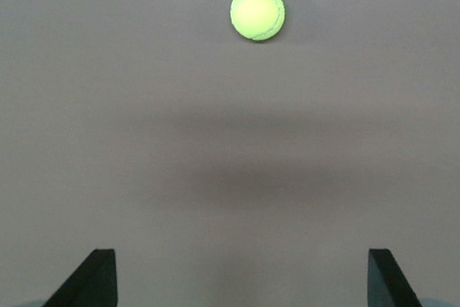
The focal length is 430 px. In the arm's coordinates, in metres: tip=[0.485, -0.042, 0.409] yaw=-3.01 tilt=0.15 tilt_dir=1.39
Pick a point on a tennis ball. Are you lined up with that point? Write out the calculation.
Tennis ball: at (257, 12)
Going straight down, the gripper lands at: (276, 70)
Gap right in the picture ≈ -0.019 m
Gap up in the picture ≈ 0.077 m
Picture right, in the arm's axes = (cos(yaw), sin(yaw)) = (cos(-3.01), sin(-3.01)) = (-0.991, -0.131)
Picture up, in the arm's axes = (-sin(yaw), cos(yaw)) = (0.131, -0.991)
Move = gap right × picture right + gap up × picture up = -0.019 × (-0.991, -0.131) + 0.077 × (0.131, -0.991) = (0.029, -0.074) m
Target = tip + move = (0.485, -0.042) + (0.029, -0.074) = (0.514, -0.116) m
Distance to move = √(0.029² + (-0.074)²) = 0.079 m
Lined up (within 0.02 m)? 0.079 ≥ 0.02, so no
